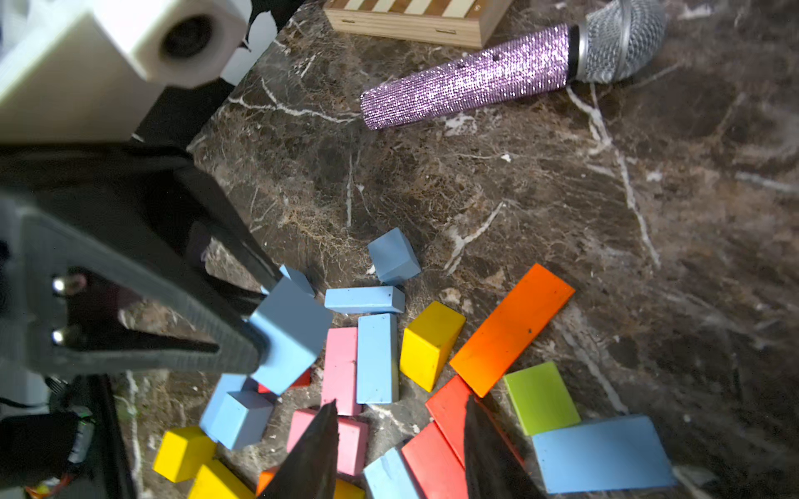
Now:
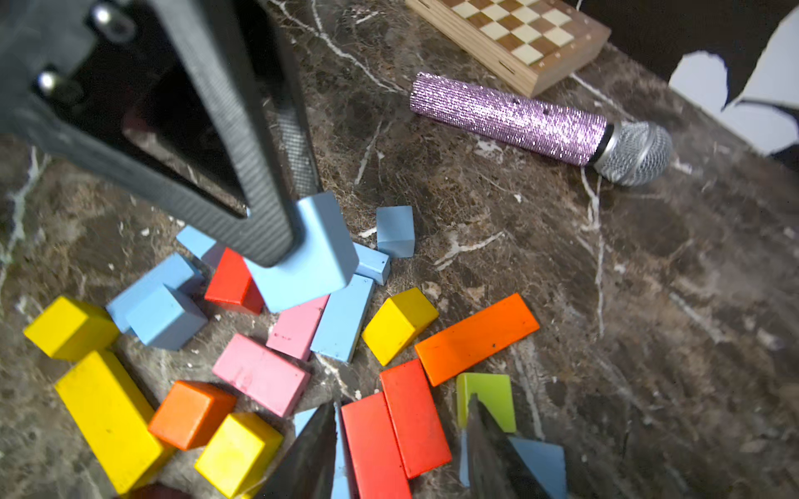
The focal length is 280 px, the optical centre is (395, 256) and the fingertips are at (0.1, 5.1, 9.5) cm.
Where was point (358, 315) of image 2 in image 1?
[388, 351]
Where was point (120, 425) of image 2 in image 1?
out of view
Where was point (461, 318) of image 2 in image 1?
[489, 312]
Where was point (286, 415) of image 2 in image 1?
[358, 470]
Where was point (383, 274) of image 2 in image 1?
[396, 304]
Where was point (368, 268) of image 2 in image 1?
[378, 306]
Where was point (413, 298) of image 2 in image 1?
[432, 316]
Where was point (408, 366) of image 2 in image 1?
[449, 385]
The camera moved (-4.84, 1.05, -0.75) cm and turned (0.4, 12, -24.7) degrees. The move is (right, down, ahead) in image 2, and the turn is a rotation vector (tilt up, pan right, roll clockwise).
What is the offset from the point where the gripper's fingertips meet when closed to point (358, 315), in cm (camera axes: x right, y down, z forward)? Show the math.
Same point in image 1: (388, 351)
Lens distortion: small
Without the rotation = (388, 351) rotated by (-0.4, -12, 24.7) degrees = (288, 332)
Parallax in x = 288 − 358 = -70 px
Pixels from centre = 288 − 395 = -107 px
Depth = (focal length × move right − pixels from centre × move ahead) / parallax = (280 × (-4.84) − (-107) × (-0.75)) / (-70) = (-1355.2 − 80.25) / (-70) = -1435.45 / (-70) = 20.5 cm
Right of the camera ≈ -2.7 cm
Down from the camera ≈ 4.0 cm
Offset = (right, down, depth) − fingertips = (-2.7, 4.0, 20.5) − (0.1, 5.1, 9.5) = (-2.8, -1.1, 11.0) cm
Between the fingers? no
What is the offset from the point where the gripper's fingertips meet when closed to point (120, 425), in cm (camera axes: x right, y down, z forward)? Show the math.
Same point in image 1: out of view, so can't triangulate
Estimated depth ≈ 18.0 cm
Right of the camera ≈ -17.8 cm
Down from the camera ≈ 10.2 cm
Offset = (right, down, depth) − fingertips = (-17.8, 10.2, 18.0) − (0.1, 5.1, 9.5) = (-17.9, 5.1, 8.5) cm
Between the fingers? no
